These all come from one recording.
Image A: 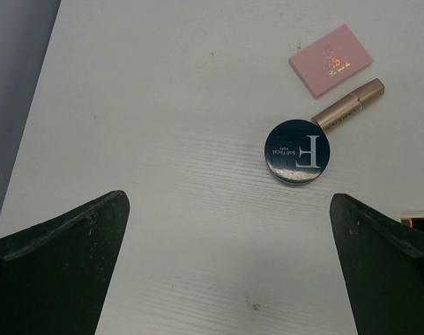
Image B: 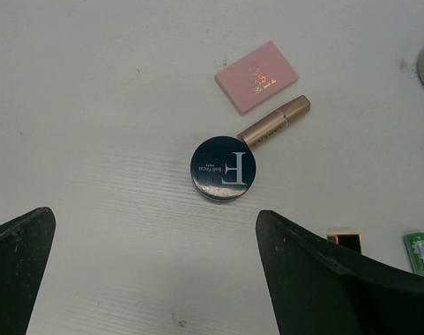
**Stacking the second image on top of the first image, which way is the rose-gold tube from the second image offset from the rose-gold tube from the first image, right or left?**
left

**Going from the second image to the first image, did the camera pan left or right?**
left

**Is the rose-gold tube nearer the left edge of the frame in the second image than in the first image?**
yes

